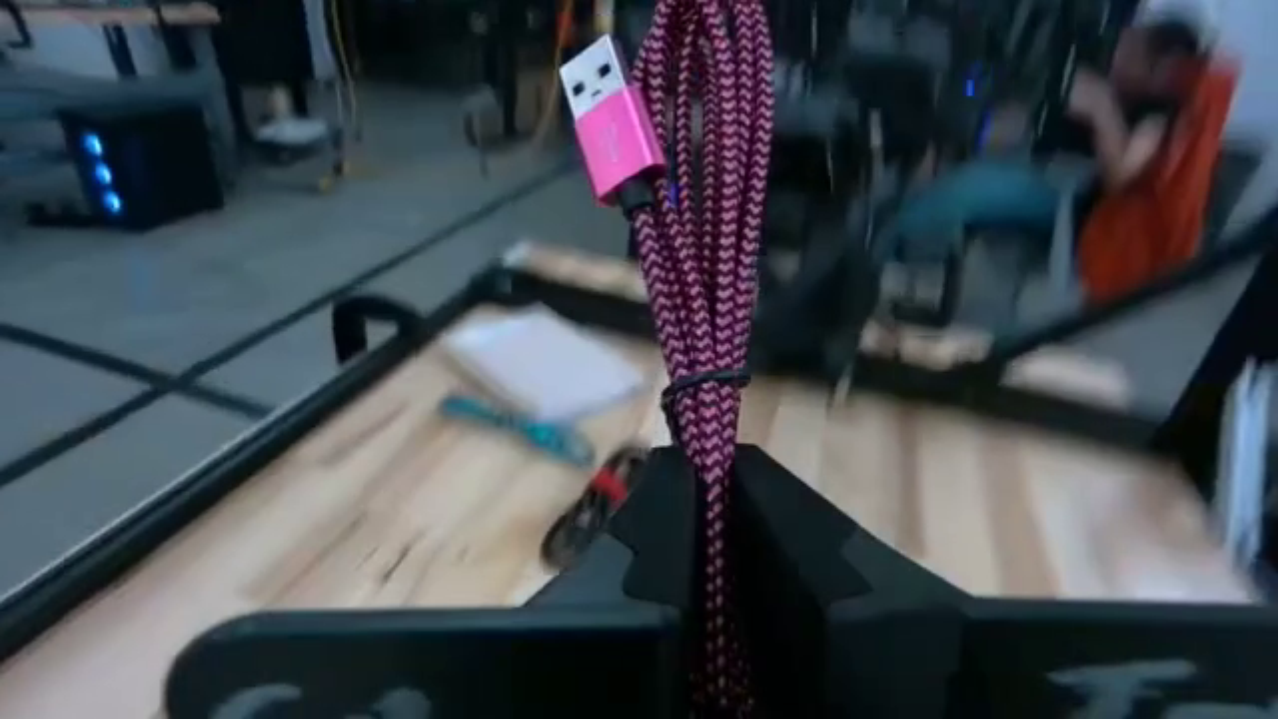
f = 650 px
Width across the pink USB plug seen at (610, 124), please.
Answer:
0.013 m
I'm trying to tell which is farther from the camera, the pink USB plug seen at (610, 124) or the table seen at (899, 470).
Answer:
the table
